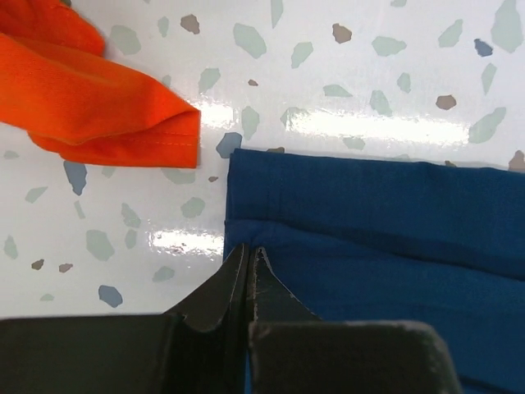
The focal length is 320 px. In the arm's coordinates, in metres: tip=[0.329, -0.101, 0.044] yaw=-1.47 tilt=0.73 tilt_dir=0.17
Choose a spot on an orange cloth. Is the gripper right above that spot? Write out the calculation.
Orange cloth: pixel (88, 108)
Going straight down, the gripper lands at: (254, 239)
Gap right in the picture ≈ -0.063 m
Gap up in the picture ≈ 0.063 m
Picture right, in the arm's axes = (cos(yaw), sin(yaw)) = (cos(-1.47), sin(-1.47)) = (0.101, -0.995)
Picture up, in the arm's axes = (-sin(yaw), cos(yaw)) = (0.995, 0.101)
Move = gap right · picture right + gap up · picture up = -0.063 · (0.101, -0.995) + 0.063 · (0.995, 0.101) = (0.056, 0.069) m
New position = tip + move = (0.329, -0.101) + (0.056, 0.069) = (0.385, -0.032) m
Length of the move = √(0.056² + 0.069²) = 0.089 m
Lined up (within 0.02 m)? 0.089 ≥ 0.02, so no
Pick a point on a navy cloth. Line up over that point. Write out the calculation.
Navy cloth: pixel (372, 240)
Going straight down, the gripper lands at: (254, 239)
Gap right in the picture ≈ 0.064 m
Gap up in the picture ≈ 0.000 m
Picture right, in the arm's axes = (cos(yaw), sin(yaw)) = (cos(-1.47), sin(-1.47)) = (0.101, -0.995)
Picture up, in the arm's axes = (-sin(yaw), cos(yaw)) = (0.995, 0.101)
Move = gap right · picture right + gap up · picture up = 0.064 · (0.101, -0.995) + 0.000 · (0.995, 0.101) = (0.006, -0.064) m
New position = tip + move = (0.329, -0.101) + (0.006, -0.064) = (0.335, -0.165) m
Length of the move = √(0.006² + (-0.064)²) = 0.064 m
Lined up already (within 0.02 m)? 0.064 ≥ 0.02, so no
